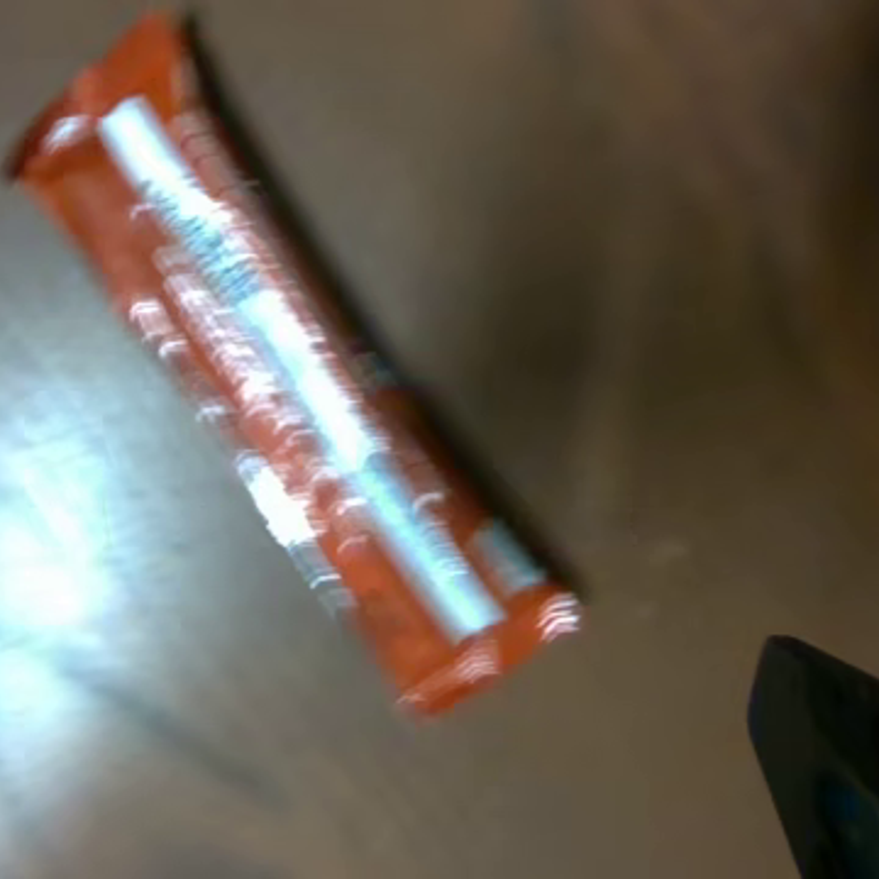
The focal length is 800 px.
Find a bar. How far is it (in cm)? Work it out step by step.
Pixel: (286, 367)
Opposite edges: (84, 73), (497, 677)
Size in pixels = sqrt((497 - 84)**2 + (677 - 73)**2) = 732 px
True size ~ 17.9 cm
Distance from the camera = focal length * true size / size in pixels = 800 * 17.9 / 732 = 19.6 cm
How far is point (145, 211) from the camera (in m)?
0.185
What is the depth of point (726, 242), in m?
0.188
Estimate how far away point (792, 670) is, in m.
0.085
